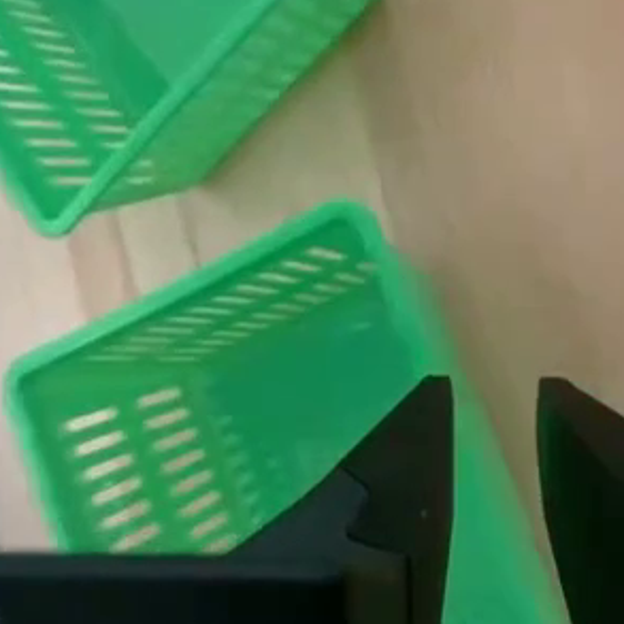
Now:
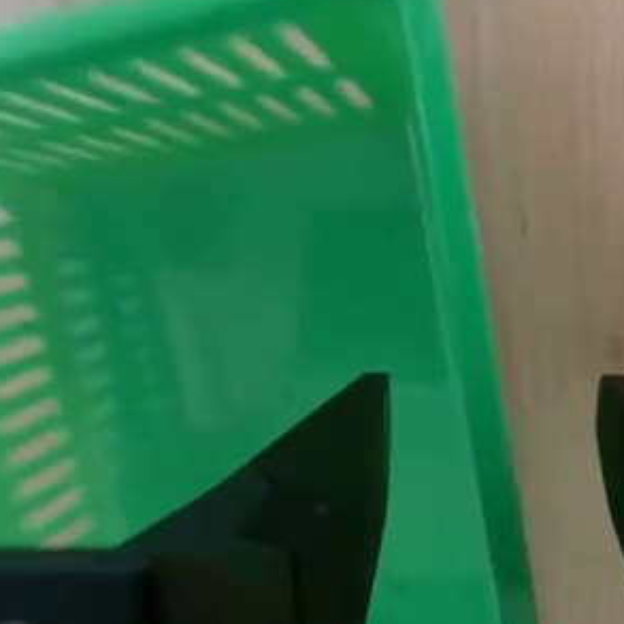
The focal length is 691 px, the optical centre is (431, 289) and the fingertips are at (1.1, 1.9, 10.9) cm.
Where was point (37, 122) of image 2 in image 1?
[188, 329]
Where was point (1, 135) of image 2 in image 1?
[169, 341]
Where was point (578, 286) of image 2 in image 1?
[554, 360]
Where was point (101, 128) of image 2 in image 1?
[226, 324]
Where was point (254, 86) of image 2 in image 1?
[306, 280]
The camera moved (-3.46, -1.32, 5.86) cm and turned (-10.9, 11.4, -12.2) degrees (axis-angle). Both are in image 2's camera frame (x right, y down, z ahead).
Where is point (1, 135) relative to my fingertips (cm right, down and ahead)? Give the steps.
Same point in image 1: (169, 341)
Lens distortion: small
Without the rotation = (169, 341) rotated by (10.9, -11.4, 12.2) degrees = (2, 129)
Shift in y = 129 - 135 = -6 px, too small to triangulate
Estimated depth ≈ 12.8 cm
Right of the camera = (x - centre x) × depth / focal length = (1 - 431) × 12.8 / 691 = -8.0 cm
Down from the camera = (y - centre y) × depth / focal length = (135 - 289) × 12.8 / 691 = -2.9 cm
Offset = (right, down, depth) - fingertips = (-8.0, -2.9, 12.8) - (1.1, 1.9, 10.9) = (-9.1, -4.8, 1.9) cm
Between the fingers? no
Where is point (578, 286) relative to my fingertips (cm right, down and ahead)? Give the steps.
Same point in image 1: (554, 360)
Lens distortion: small
Without the rotation = (554, 360) rotated by (10.9, -11.4, 12.2) degrees = (412, 238)
Shift in x = 412 - 578 = -166 px
Pixels from centre = 412 - 431 = -19 px
Depth = (focal length × move right - pixels from centre × move ahead) / shift = (691 × (-3.46) - (-19) × 5.86) / (-166) = (-2390.86 - (-111.34)) / (-166) = -2279.52 / (-166) = 13.7 cm
Right of the camera = (x - centre x) × depth / focal length = (578 - 431) × 13.7 / 691 = 2.9 cm
Down from the camera = (y - centre y) × depth / focal length = (286 - 289) × 13.7 / 691 = -0.1 cm
Offset = (right, down, depth) - fingertips = (2.9, -0.1, 13.7) - (1.1, 1.9, 10.9) = (1.8, -2.0, 2.8) cm
Between the fingers? no
